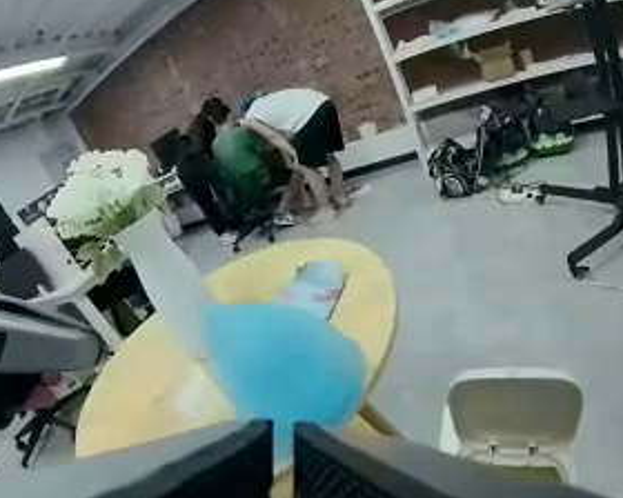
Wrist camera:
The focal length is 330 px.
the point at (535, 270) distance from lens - 136.6 centimeters
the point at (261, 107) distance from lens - 256.0 centimeters
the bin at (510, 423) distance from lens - 44.0 centimeters
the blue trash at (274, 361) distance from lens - 29.8 centimeters
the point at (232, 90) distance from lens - 355.9 centimeters
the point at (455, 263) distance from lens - 166.1 centimeters
